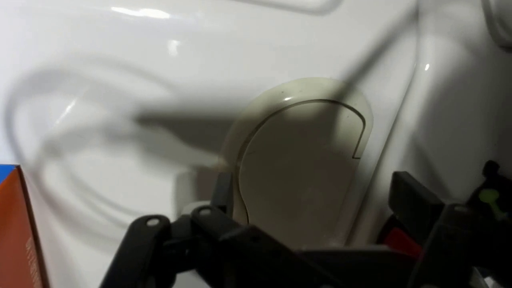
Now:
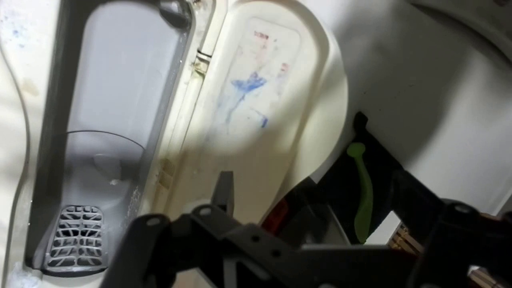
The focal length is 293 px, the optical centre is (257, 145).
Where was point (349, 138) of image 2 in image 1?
[478, 184]
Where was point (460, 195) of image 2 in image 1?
out of view
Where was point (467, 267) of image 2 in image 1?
on the gripper
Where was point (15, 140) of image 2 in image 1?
hidden
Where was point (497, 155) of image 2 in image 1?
out of view
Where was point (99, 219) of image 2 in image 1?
hidden
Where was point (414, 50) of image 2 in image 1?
out of view
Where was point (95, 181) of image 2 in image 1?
hidden
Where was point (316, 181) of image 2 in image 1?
hidden
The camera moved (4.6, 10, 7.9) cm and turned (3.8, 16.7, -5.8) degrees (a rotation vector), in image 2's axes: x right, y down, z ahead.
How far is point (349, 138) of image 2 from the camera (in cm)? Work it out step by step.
In image 1: (478, 184)
Lens distortion: small
Without the rotation = (478, 184) rotated by (-3.8, -16.7, 5.8) degrees = (362, 212)
Parallax in y = 212 - 138 = 74 px
Pixels from centre = 212 - 145 = 67 px
Depth = (focal length * move down - pixels from centre * move ahead) / parallax = (293 * 10 - 67 * 7.9) / 74 = (2930 - 529.3) / 74 = 2400.7 / 74 = 32.4 cm
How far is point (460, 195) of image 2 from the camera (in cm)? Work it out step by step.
In image 1: out of view, so can't triangulate
Estimated depth ~ 47.3 cm
